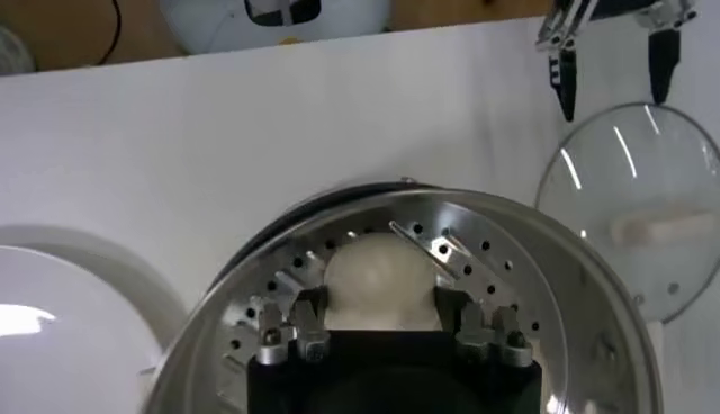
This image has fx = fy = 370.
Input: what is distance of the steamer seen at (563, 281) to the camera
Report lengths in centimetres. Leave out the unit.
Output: 26.3
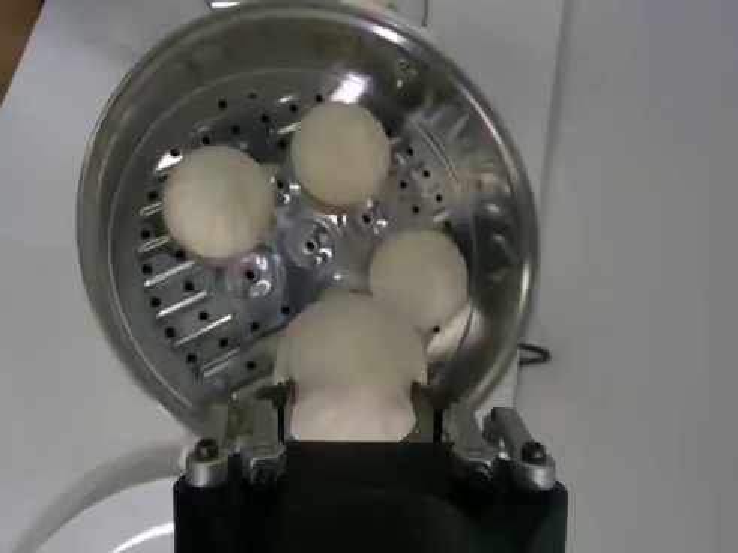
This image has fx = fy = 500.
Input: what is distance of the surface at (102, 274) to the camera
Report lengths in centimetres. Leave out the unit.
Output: 28.5
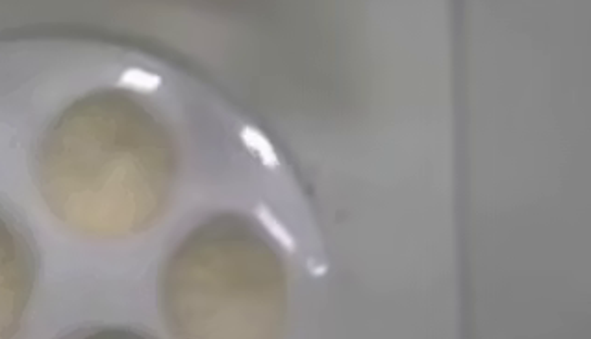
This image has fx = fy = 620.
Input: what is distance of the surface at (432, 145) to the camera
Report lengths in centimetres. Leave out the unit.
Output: 51.8
